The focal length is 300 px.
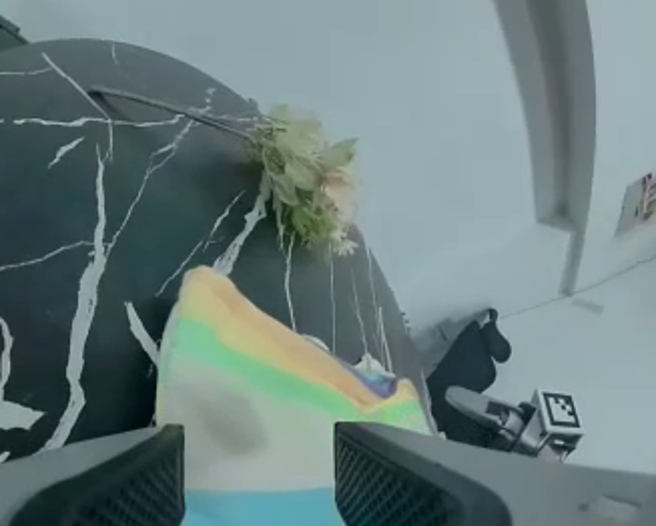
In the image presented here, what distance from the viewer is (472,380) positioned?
1.609 meters

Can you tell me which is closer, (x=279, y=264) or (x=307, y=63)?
(x=279, y=264)

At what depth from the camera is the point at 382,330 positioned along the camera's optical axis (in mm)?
511

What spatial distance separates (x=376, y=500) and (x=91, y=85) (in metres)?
0.296

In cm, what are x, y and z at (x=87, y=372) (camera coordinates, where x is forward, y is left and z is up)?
(9.6, 9.8, -4.6)

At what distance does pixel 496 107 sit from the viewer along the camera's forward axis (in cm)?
86.2

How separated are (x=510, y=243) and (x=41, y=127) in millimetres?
1572

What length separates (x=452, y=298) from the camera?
1589mm

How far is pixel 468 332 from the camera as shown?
152.9cm

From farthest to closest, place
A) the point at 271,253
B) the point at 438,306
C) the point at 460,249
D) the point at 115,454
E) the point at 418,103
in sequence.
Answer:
1. the point at 438,306
2. the point at 460,249
3. the point at 418,103
4. the point at 271,253
5. the point at 115,454

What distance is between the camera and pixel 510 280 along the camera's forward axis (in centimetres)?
152.3

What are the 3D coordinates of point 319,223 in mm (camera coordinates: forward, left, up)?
(364, 9, 47)

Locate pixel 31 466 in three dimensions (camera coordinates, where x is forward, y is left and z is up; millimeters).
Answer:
(47, 77, -56)

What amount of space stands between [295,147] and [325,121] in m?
0.570

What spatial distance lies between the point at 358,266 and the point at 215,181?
13.65 inches

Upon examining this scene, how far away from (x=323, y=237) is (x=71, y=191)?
11.26 inches

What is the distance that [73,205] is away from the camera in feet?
0.396

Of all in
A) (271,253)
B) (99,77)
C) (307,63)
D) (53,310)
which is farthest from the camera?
(307,63)

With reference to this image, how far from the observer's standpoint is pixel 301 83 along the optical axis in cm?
70.8

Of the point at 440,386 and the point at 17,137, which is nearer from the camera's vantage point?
the point at 17,137

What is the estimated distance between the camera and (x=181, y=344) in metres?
0.123

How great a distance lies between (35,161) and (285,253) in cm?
24.0

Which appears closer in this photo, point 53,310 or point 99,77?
point 53,310
